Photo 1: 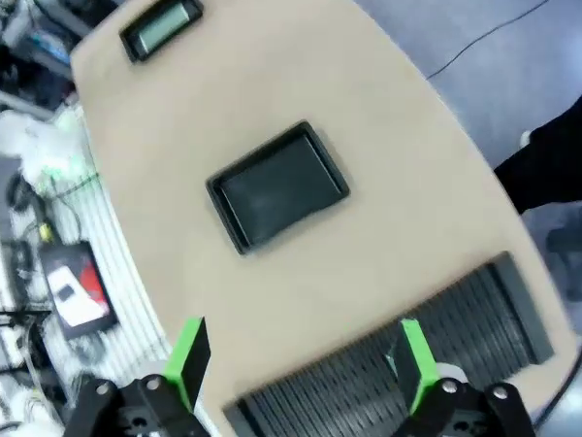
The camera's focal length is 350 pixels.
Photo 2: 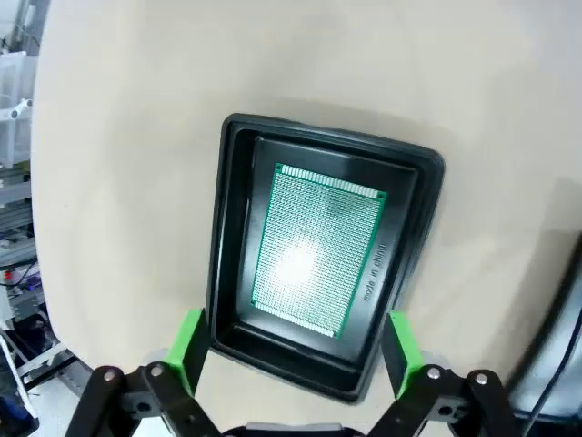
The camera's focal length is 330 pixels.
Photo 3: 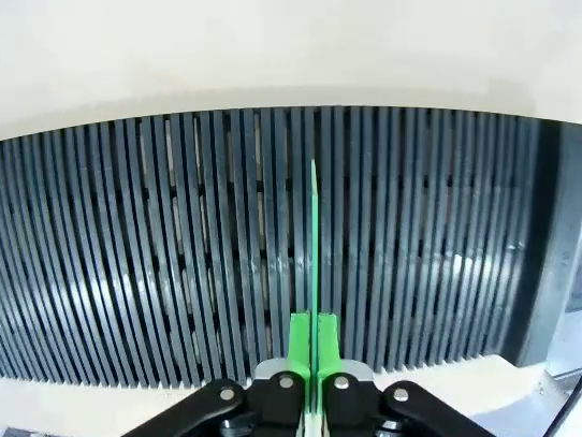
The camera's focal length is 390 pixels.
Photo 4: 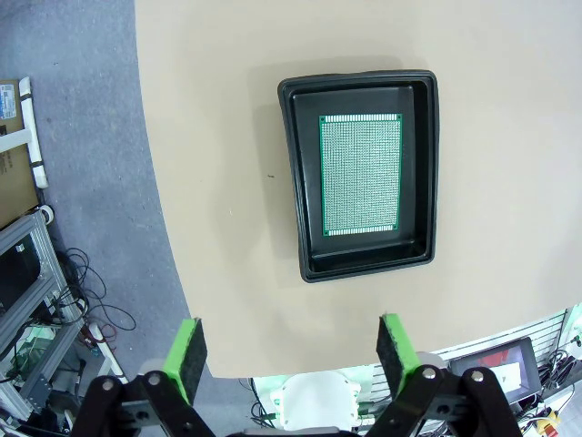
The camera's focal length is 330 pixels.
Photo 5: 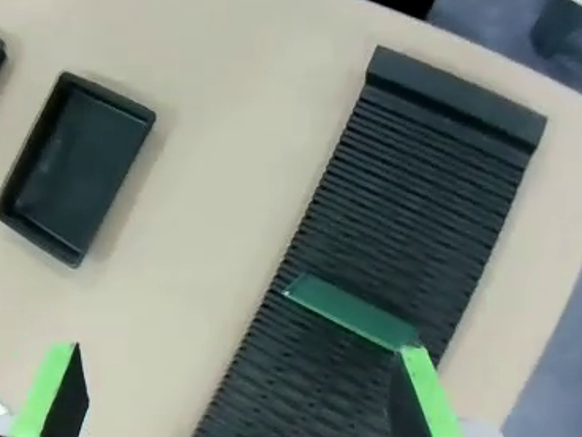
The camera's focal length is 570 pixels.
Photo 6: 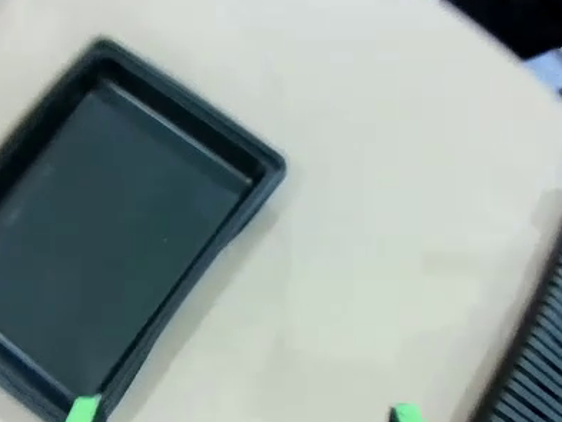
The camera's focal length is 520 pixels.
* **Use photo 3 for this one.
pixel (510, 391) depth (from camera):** 0.303m.
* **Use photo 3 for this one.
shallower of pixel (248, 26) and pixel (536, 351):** Pixel (248, 26).
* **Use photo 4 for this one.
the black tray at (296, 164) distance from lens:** 0.270m.
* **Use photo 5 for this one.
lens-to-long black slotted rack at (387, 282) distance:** 0.526m.
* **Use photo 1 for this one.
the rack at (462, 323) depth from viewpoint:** 0.432m.
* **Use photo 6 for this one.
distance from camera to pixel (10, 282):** 0.264m.
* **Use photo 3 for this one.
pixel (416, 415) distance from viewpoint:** 0.086m.
